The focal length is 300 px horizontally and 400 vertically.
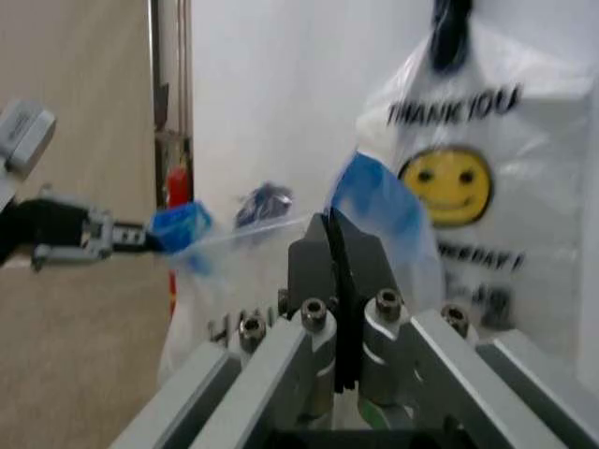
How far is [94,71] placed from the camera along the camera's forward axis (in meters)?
1.732

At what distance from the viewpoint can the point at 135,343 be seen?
97.3cm

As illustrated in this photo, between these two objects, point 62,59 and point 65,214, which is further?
point 62,59

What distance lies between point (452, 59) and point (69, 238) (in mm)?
470

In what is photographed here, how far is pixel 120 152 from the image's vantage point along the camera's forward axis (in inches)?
72.75

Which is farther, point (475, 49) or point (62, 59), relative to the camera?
point (62, 59)

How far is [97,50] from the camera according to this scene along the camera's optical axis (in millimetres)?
1730

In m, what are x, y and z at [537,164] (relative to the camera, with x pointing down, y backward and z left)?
(-0.054, -0.356, -0.285)

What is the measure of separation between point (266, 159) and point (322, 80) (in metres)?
0.203

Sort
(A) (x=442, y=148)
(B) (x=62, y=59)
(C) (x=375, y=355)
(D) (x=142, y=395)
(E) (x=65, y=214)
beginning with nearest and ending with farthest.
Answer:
1. (C) (x=375, y=355)
2. (E) (x=65, y=214)
3. (A) (x=442, y=148)
4. (D) (x=142, y=395)
5. (B) (x=62, y=59)

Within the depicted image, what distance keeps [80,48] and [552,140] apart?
2.123 metres

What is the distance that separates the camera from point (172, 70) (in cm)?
360.5

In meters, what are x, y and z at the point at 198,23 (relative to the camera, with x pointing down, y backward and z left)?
(-0.455, -0.912, 0.296)

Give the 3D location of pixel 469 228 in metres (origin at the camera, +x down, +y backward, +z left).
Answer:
(0.004, -0.408, -0.233)

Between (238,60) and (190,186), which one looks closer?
(238,60)

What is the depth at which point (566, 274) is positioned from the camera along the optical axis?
1.144 feet

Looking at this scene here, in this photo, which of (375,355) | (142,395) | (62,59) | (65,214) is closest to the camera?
(375,355)

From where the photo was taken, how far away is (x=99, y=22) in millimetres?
1720

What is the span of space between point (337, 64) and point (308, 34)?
0.096 metres

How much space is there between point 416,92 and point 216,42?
0.619 m

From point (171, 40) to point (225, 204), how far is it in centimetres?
337.2

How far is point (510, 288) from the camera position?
37.9 cm

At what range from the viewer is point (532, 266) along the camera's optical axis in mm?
365
